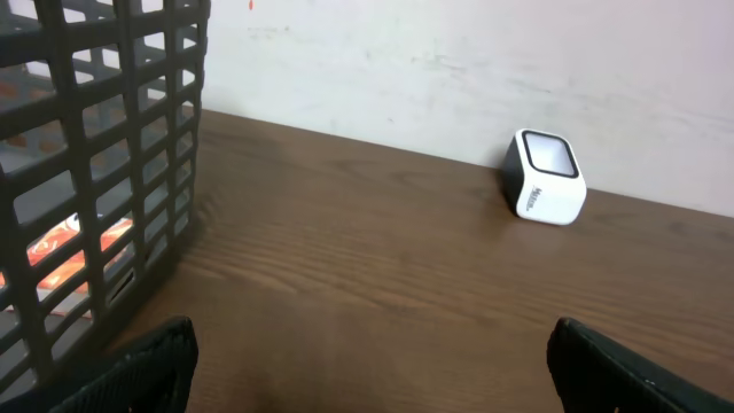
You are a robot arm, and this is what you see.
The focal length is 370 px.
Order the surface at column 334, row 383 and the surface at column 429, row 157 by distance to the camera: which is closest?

The surface at column 334, row 383.

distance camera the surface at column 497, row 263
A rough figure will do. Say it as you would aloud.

Forty-one centimetres.

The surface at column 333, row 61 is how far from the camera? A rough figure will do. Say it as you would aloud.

Fifty-five centimetres.

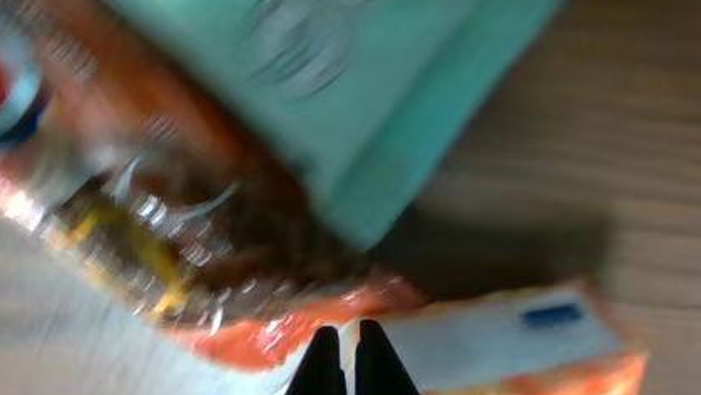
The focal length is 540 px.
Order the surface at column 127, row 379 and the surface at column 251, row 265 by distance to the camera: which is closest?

The surface at column 251, row 265.

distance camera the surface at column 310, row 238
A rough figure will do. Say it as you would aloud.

Eleven centimetres.

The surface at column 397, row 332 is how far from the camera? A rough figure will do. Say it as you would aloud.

Eleven centimetres.

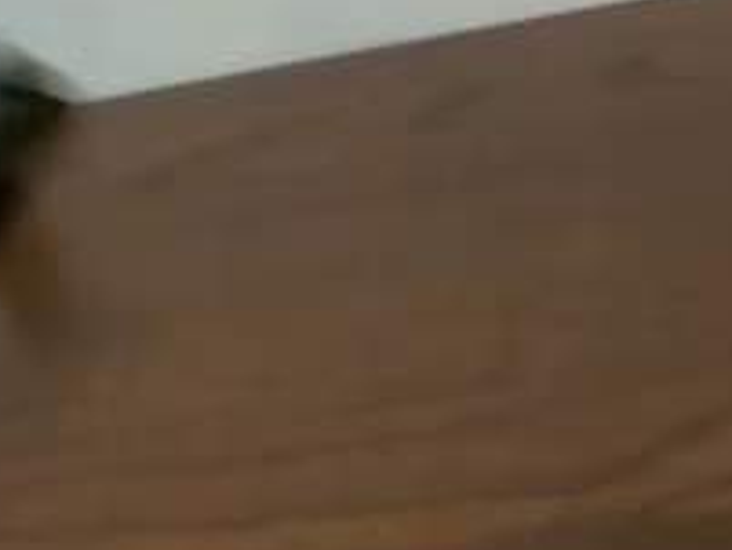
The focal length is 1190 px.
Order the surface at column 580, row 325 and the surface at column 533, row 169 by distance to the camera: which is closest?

The surface at column 580, row 325.

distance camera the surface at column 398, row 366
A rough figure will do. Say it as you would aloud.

Thirty-nine centimetres.

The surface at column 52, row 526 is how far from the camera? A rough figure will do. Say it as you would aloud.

Thirty-six centimetres.

